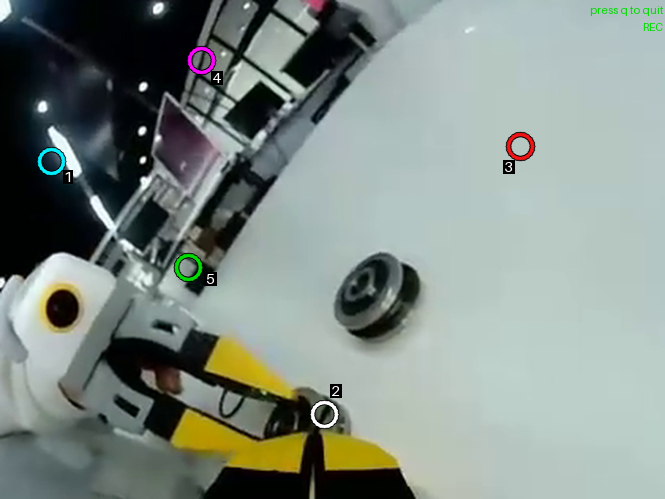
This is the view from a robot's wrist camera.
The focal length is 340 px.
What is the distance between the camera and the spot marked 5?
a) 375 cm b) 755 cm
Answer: a)
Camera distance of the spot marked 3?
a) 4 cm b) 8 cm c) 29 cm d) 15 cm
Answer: d)
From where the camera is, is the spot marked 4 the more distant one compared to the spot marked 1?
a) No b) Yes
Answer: b)
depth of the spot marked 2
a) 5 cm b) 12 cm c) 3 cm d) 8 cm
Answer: b)
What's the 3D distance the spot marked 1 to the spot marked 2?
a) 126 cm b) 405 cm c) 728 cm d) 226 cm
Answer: b)
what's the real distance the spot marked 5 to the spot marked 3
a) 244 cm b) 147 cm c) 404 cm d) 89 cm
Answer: c)
